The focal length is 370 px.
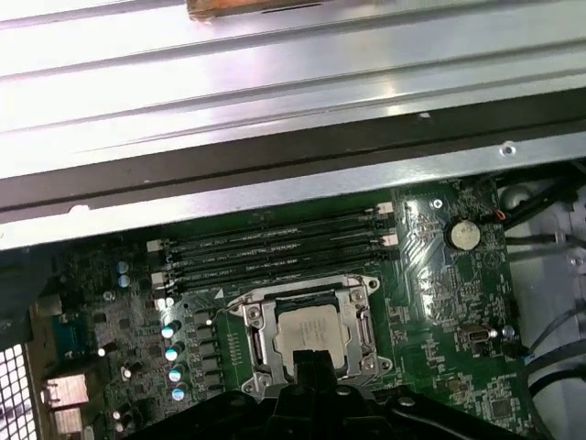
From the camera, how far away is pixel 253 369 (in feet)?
0.785

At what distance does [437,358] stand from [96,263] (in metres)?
0.239

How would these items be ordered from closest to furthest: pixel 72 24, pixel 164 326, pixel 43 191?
pixel 43 191 → pixel 164 326 → pixel 72 24

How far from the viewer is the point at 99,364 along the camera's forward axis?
0.232m

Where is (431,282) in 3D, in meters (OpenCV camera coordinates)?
(0.096, 0.040, 0.247)

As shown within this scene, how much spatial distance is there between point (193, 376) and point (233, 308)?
0.175 ft

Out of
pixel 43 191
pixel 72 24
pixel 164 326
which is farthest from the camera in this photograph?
pixel 72 24

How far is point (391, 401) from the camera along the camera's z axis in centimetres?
10.8

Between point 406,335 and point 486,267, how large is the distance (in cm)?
7.2

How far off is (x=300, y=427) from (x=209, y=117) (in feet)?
0.753

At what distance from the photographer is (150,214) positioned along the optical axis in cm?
9.4

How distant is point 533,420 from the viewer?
0.246 meters

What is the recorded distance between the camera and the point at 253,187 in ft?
0.310

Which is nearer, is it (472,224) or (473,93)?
(472,224)

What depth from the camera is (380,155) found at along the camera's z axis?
3.74 inches

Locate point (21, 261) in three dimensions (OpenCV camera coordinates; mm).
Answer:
(-131, 18, 174)

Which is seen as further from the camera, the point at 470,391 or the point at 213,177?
the point at 470,391

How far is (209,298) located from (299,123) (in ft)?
0.468

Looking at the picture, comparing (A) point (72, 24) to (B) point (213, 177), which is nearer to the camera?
(B) point (213, 177)

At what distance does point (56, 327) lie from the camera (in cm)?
23.0

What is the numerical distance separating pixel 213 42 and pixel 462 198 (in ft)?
0.689

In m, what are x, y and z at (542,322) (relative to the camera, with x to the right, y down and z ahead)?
(0.183, 0.072, 0.262)

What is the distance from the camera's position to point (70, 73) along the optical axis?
0.858ft
